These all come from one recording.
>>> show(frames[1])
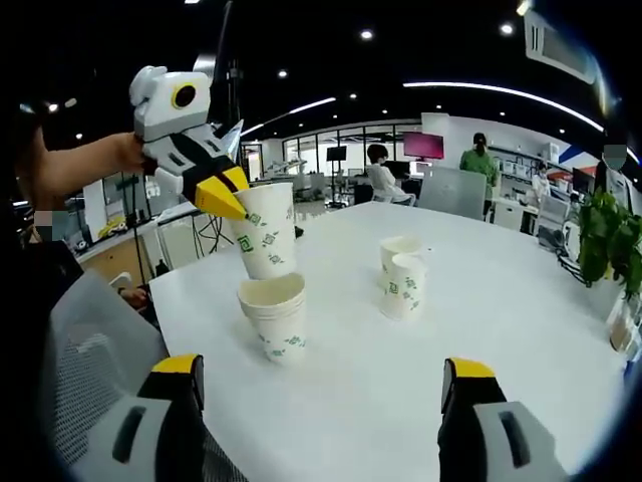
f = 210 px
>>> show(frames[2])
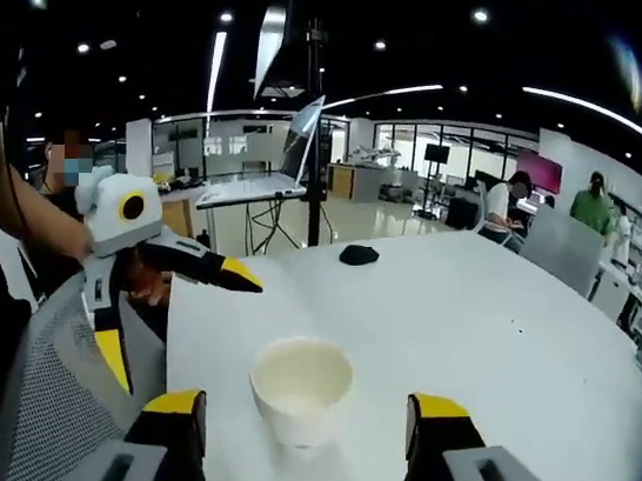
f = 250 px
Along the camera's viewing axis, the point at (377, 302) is 44.3 cm out.
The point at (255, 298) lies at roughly 43.2 cm from the camera.
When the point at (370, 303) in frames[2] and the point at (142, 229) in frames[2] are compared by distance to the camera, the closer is the point at (142, 229) in frames[2].
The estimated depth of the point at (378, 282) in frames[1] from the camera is 39.9 cm.
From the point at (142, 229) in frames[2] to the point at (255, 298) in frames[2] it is 27.3 cm.
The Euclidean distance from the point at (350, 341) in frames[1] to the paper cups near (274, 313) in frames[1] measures 12.7 cm.
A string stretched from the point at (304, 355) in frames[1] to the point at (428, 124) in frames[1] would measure 560.7 cm.
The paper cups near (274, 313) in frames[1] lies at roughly 18.7 cm from the camera.
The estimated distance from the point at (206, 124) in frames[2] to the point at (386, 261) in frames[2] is 625.6 cm.
